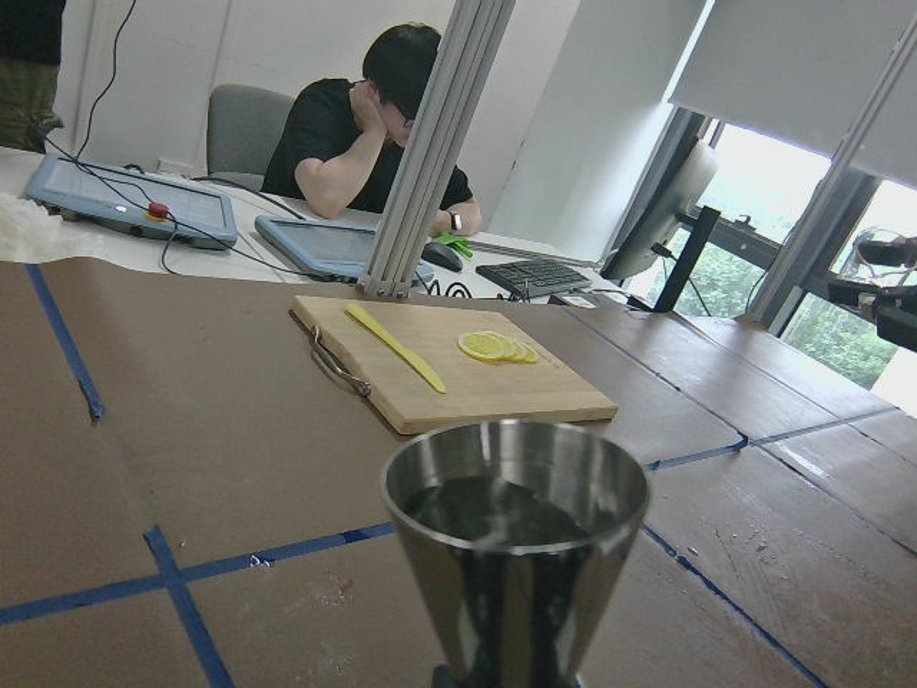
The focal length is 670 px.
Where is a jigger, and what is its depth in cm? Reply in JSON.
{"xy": [515, 552], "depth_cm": 18.1}
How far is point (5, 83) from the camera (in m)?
1.33
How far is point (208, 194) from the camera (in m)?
1.21
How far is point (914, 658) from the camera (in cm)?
58.7
